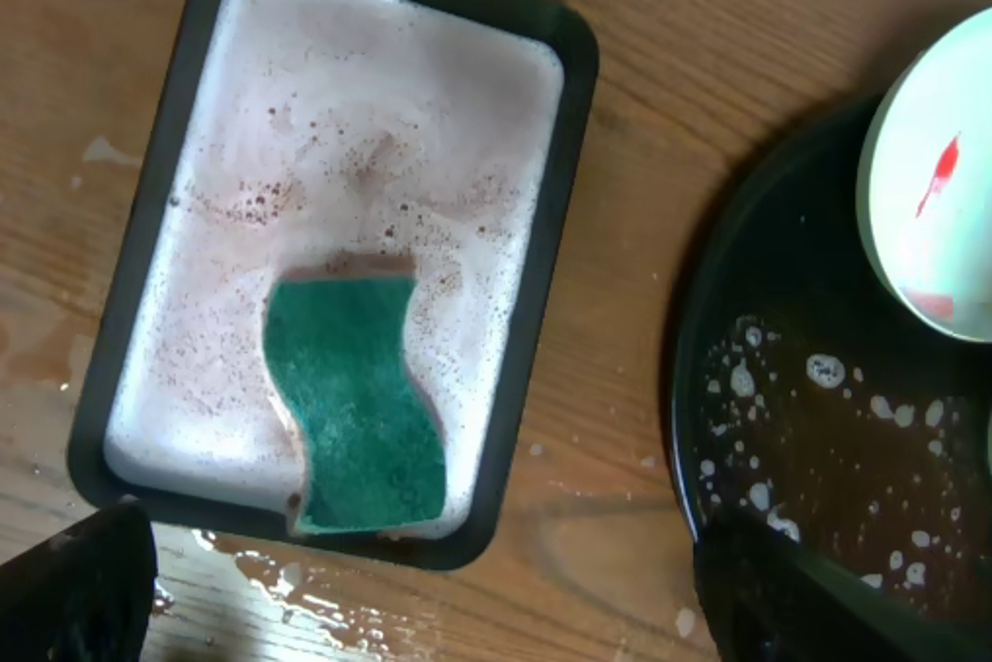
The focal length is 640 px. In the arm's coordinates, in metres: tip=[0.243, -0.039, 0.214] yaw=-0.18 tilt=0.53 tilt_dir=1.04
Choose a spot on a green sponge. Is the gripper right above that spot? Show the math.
Green sponge: pixel (332, 340)
Where the gripper would land: (338, 404)
Gap right in the image: about -0.003 m
Gap up in the image: about 0.029 m
Image right, in the arm's axes = (cos(yaw), sin(yaw)) = (cos(-0.18), sin(-0.18)) = (0.984, -0.179)
Image up, in the arm's axes = (-sin(yaw), cos(yaw)) = (0.179, 0.984)
Move = gap right * image right + gap up * image up = -0.003 * (0.984, -0.179) + 0.029 * (0.179, 0.984) = (0.002, 0.029) m
Target = tip + move = (0.243, -0.039) + (0.002, 0.029) = (0.245, -0.010) m
Length of the move = sqrt(0.002^2 + 0.029^2) = 0.029 m
Lined up (within 0.02 m)? 0.029 >= 0.02, so no
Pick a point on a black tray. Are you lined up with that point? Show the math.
Black tray: pixel (784, 280)
Where the gripper would land: (338, 404)
Gap right in the image: about 0.246 m
Gap up in the image: about 0.064 m
Image right, in the arm's axes = (cos(yaw), sin(yaw)) = (cos(-0.18), sin(-0.18)) = (0.984, -0.179)
Image up, in the arm's axes = (-sin(yaw), cos(yaw)) = (0.179, 0.984)
Move = gap right * image right + gap up * image up = 0.246 * (0.984, -0.179) + 0.064 * (0.179, 0.984) = (0.254, 0.019) m
Target = tip + move = (0.243, -0.039) + (0.254, 0.019) = (0.497, -0.020) m
Length of the move = sqrt(0.254^2 + 0.019^2) = 0.255 m
Lined up (within 0.02 m)? 0.255 >= 0.02, so no
